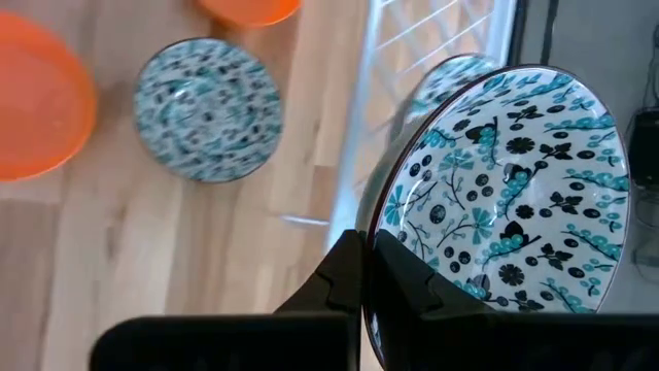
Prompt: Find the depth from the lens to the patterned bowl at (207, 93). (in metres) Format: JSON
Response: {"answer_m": 0.320}

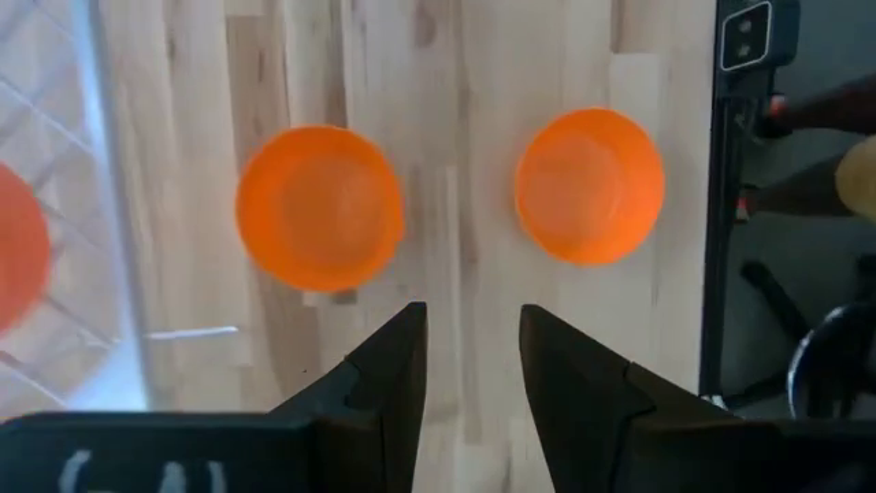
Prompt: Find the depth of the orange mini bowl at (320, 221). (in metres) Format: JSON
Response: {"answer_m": 0.362}

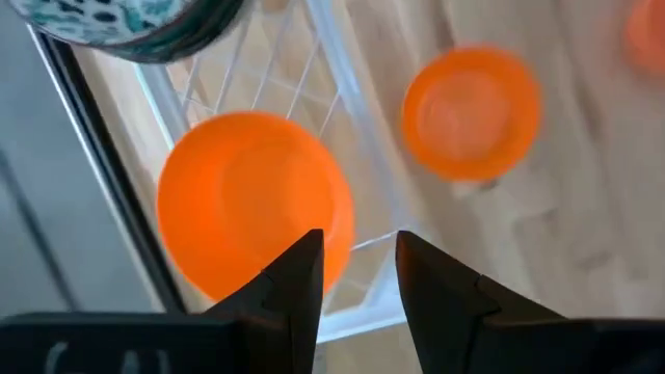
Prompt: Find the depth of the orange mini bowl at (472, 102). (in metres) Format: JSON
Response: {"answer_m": 0.336}

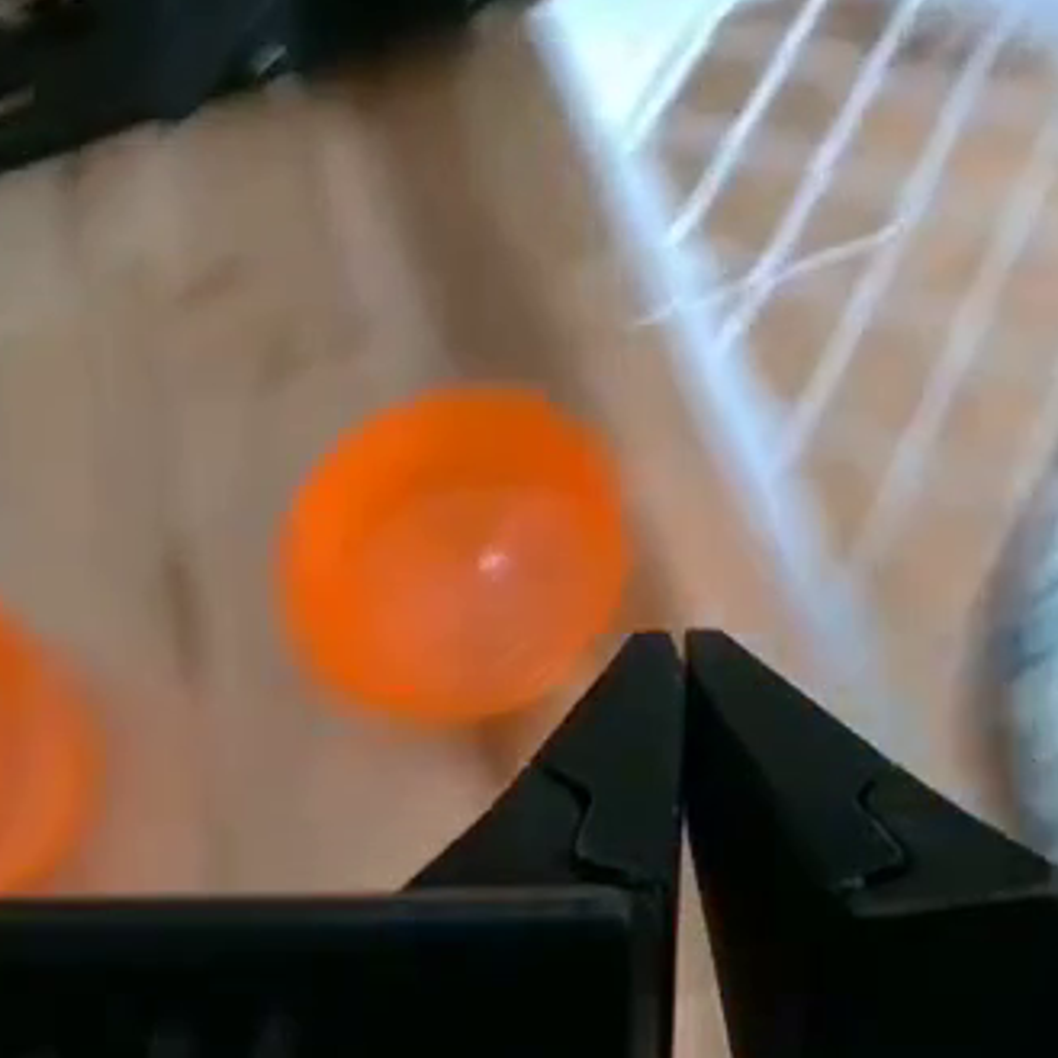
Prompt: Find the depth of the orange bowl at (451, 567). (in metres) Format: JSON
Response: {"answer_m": 0.394}

